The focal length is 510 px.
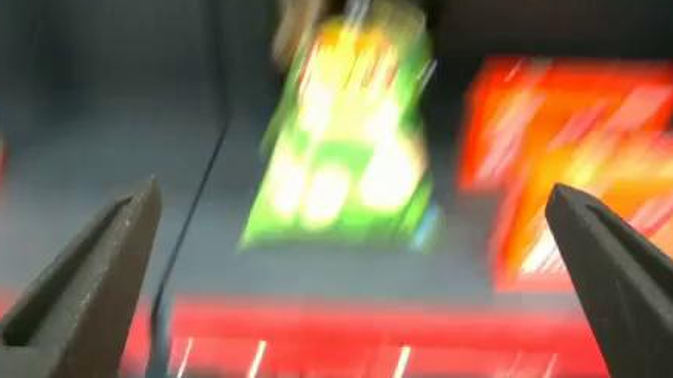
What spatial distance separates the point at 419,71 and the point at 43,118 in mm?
438

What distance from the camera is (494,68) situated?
550 mm

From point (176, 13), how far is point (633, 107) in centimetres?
44.6

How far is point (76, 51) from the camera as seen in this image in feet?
1.818

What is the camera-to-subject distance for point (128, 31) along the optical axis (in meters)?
0.539

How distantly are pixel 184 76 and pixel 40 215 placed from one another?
211 mm

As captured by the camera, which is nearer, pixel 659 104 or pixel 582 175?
pixel 582 175

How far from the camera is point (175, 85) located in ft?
1.865

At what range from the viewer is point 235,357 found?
36.2cm

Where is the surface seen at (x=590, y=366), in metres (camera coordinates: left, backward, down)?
(-0.183, -0.370, 0.129)

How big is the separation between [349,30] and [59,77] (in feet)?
1.167

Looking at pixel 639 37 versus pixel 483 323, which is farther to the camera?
pixel 639 37

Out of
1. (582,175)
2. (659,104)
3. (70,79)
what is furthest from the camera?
(70,79)

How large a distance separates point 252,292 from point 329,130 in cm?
13.6

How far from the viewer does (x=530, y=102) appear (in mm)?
464

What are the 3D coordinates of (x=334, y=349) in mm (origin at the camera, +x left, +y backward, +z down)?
(3, -364, 115)

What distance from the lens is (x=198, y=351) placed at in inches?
14.23

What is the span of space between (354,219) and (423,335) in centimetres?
10.5

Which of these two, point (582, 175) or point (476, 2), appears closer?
point (582, 175)

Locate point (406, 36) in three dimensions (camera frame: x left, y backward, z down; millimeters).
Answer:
(-58, -441, -130)

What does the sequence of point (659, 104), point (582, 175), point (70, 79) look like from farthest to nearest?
point (70, 79) > point (659, 104) > point (582, 175)

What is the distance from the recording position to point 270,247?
41.8 cm

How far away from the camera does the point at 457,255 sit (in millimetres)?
420
